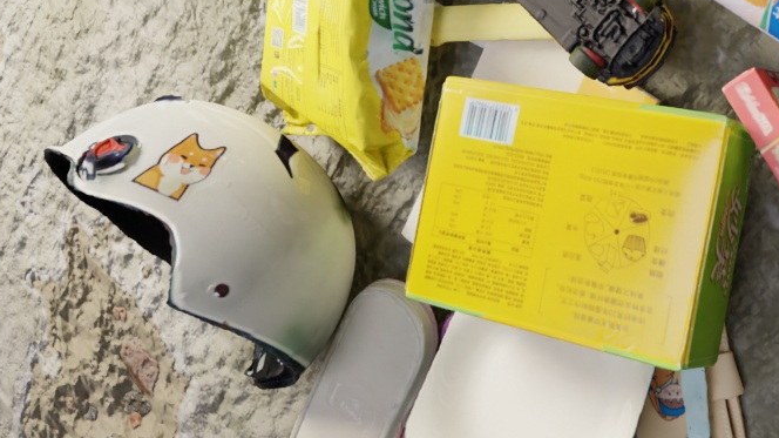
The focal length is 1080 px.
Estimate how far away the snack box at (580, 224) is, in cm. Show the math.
Edge pixels: (422, 193), (737, 251)
Physical size ≈ 21.1 cm
Size in the image = √((737 - 422)² + (251 - 193)²) = 320 px
Distance from the camera = focal length × physical size / size in the image = 1080 × 21.1 / 320 = 71.2 cm
